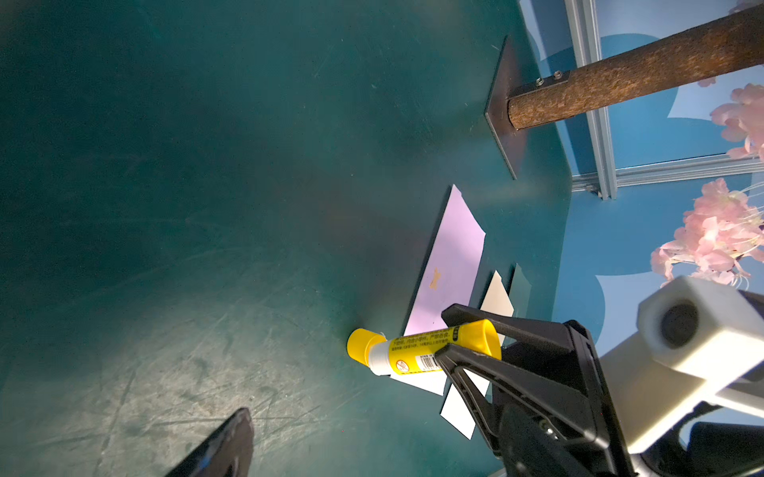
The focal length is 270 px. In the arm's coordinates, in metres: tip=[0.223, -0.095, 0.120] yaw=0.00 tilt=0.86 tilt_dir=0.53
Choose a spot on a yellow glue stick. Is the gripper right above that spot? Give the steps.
Yellow glue stick: pixel (404, 355)
Spot straight below the gripper: (258, 328)
Offset right in the picture ≈ 0.073 m
Offset up in the picture ≈ -0.020 m
Picture right, in the arm's axes = (cos(yaw), sin(yaw)) = (cos(0.00), sin(0.00)) = (1.000, 0.000)
Picture up, in the arm's axes = (-sin(yaw), cos(yaw)) = (0.000, 1.000)
Move = offset right * picture right + offset up * picture up = 0.073 * (1.000, 0.000) + (-0.020) * (0.000, 1.000) = (0.073, -0.020) m
New position = tip + move = (0.223, -0.095) + (0.073, -0.020) = (0.296, -0.115) m
Distance to move = sqrt(0.073^2 + (-0.020)^2) = 0.076 m
Lined up (within 0.02 m)? 0.076 >= 0.02, so no
